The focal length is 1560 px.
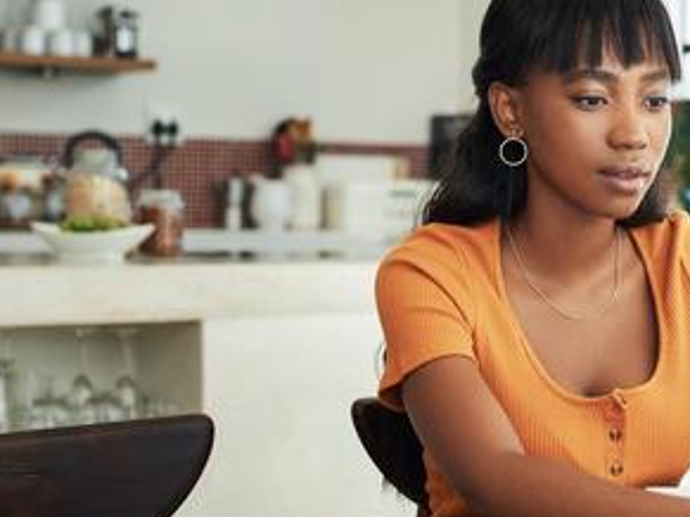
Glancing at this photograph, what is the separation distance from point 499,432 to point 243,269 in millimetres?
1572

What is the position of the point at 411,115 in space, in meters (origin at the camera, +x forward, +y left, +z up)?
(6.43, -0.27, 0.59)

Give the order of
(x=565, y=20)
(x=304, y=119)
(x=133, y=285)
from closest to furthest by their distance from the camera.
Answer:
(x=565, y=20) → (x=133, y=285) → (x=304, y=119)

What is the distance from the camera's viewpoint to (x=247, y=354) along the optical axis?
2987mm

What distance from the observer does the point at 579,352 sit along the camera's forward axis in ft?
5.39

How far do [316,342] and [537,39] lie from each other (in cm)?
154

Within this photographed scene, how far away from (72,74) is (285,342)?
10.1 ft

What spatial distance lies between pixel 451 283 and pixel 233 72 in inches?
181

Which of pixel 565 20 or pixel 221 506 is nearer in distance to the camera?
pixel 565 20

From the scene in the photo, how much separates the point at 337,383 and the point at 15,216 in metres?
2.67

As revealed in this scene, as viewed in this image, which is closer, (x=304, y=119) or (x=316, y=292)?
(x=316, y=292)

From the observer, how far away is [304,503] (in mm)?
3020

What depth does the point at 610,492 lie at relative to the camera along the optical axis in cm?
129

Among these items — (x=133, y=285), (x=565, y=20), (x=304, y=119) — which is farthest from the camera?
(x=304, y=119)

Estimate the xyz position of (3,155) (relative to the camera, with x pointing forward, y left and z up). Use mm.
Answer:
(5759, 1223, 372)

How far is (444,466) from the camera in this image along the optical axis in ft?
4.84

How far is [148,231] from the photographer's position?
3.06m

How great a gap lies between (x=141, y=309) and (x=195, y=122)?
320cm

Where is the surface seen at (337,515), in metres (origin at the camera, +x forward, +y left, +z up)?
(3.06, 0.01, -0.50)

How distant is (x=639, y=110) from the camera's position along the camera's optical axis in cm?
155

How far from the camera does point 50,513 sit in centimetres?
159

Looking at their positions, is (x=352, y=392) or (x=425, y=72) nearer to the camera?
(x=352, y=392)

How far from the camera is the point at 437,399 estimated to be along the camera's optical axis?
1.52m
